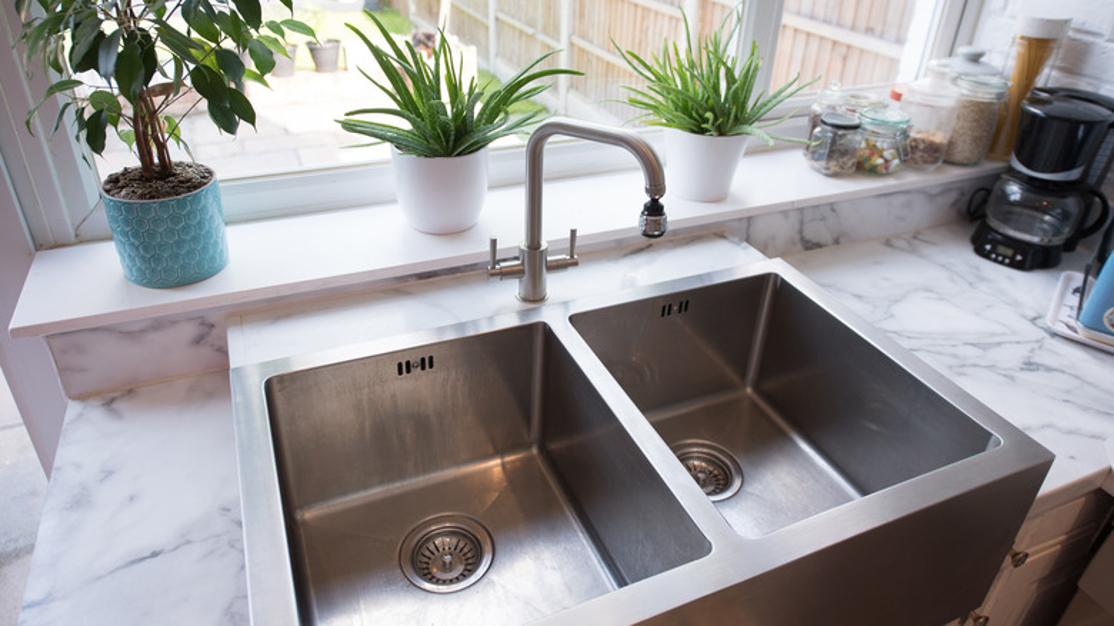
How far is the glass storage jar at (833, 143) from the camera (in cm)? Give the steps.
Endpoints: (833, 111), (833, 176)
Physical size ≈ 12.8 cm
Size in the image = 176 - 111 = 65 px
Focal length ≈ 740 px
Distance from the camera = focal length * physical size / size in the image = 740 * 12.8 / 65 = 145.7 cm
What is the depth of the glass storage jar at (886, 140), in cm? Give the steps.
Endpoints: (883, 105), (883, 175)
Physical size ≈ 13.8 cm
Size in the image = 175 - 105 = 70 px
Distance from the camera = focal length * physical size / size in the image = 740 * 13.8 / 70 = 145.9 cm
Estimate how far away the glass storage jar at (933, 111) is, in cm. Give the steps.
Endpoints: (937, 64), (910, 167)
Physical size ≈ 21.3 cm
Size in the image = sqrt((937 - 910)^2 + (167 - 64)^2) = 106 px
Distance from the camera = focal length * physical size / size in the image = 740 * 21.3 / 106 = 148.7 cm
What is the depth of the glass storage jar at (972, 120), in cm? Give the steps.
Endpoints: (982, 74), (971, 165)
Physical size ≈ 18.2 cm
Size in the image = sqrt((982 - 971)^2 + (165 - 74)^2) = 92 px
Distance from the camera = focal length * physical size / size in the image = 740 * 18.2 / 92 = 146.4 cm
